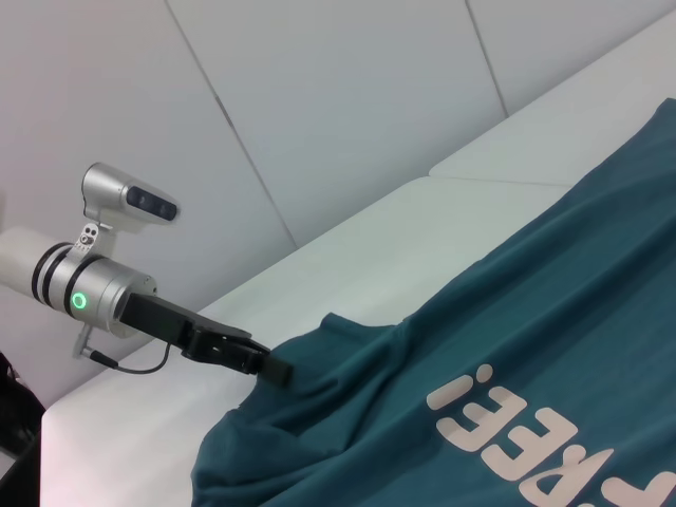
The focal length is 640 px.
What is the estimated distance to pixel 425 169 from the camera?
1001 millimetres

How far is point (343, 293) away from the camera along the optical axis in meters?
0.706

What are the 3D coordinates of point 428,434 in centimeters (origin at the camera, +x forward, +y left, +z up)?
(42.0, -5.5, -11.6)

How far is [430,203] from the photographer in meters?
0.834

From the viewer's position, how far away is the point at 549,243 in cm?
57.8

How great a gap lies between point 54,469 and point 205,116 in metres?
0.466

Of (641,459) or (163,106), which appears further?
(163,106)

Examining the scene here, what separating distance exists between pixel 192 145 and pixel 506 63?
0.506m

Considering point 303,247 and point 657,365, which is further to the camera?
point 303,247

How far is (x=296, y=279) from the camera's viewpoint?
819mm

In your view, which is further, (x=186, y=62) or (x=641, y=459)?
(x=186, y=62)

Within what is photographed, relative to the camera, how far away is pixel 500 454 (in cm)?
38.0

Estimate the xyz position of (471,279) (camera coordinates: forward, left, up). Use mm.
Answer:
(562, -112, -19)

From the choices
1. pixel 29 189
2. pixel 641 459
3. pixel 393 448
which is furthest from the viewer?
pixel 29 189

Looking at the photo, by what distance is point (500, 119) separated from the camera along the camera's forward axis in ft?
3.389

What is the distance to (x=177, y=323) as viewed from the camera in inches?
19.99

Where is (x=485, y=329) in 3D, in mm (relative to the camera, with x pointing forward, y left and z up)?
(502, -111, -56)

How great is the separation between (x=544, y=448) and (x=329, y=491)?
0.131 metres

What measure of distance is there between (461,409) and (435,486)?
2.64 inches

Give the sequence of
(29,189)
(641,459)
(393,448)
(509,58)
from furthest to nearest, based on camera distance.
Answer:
(509,58) > (29,189) > (393,448) > (641,459)

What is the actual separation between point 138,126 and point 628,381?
669 millimetres

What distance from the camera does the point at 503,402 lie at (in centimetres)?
42.0

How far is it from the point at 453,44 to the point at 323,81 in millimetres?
217
